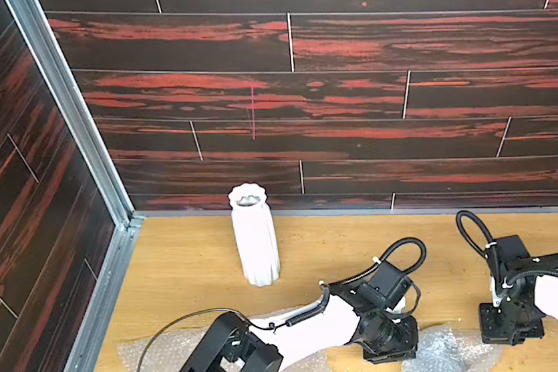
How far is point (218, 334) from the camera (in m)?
0.55
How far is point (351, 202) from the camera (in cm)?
122.4
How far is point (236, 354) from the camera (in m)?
0.58
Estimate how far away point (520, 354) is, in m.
0.97
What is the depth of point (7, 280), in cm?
82.0
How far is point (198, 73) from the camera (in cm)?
94.7
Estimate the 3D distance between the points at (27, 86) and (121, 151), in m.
0.24
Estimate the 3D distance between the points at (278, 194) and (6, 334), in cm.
63.4
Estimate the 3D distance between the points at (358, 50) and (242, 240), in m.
0.43
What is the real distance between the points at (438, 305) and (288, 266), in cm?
35.1
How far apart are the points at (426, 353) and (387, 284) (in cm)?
20.1
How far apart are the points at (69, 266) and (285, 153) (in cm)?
51.7
